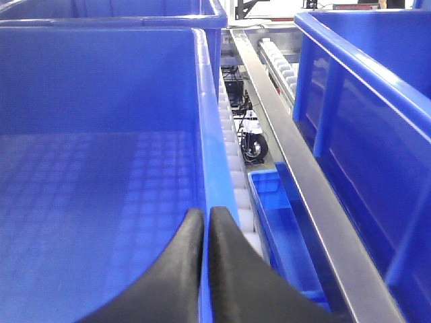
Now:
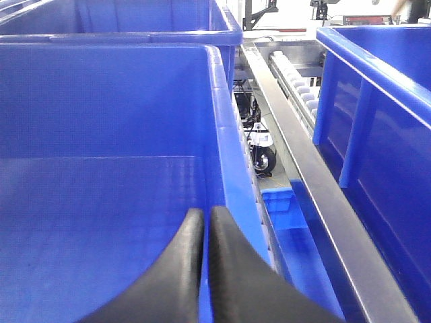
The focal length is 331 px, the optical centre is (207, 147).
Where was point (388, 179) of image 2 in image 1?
[352, 144]
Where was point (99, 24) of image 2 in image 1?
[93, 12]
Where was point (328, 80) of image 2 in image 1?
[306, 59]
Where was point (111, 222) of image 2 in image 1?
[108, 188]
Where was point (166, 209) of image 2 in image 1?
[158, 177]
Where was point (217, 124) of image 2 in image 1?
[199, 92]
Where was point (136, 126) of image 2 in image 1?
[130, 104]
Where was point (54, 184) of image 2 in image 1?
[56, 156]
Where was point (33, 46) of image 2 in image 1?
[34, 29]
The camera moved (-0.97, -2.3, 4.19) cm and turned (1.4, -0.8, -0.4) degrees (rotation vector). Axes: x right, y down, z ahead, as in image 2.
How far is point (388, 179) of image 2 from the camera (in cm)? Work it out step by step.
Same point in image 1: (352, 144)
Lens distortion: small
Without the rotation = (352, 144) rotated by (-1.4, 0.8, 0.4) degrees = (358, 153)
Shift in x = 358 − 388 = -30 px
Pixels from centre = 358 − 207 = 151 px
Depth = (focal length × move right − pixels from centre × move ahead) ÷ shift = (331 × (-0.97) − 151 × 4.19) ÷ (-30) = (-321.07 − 632.69) ÷ (-30) = -953.76 ÷ (-30) = 31.8 cm
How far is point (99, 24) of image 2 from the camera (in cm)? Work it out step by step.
Same point in image 1: (93, 12)
Lens distortion: small
Without the rotation = (93, 12) rotated by (-1.4, 0.8, 0.4) degrees = (100, 21)
Shift in y = 21 − 24 = -3 px, too small to triangulate
Depth ≈ 82.6 cm
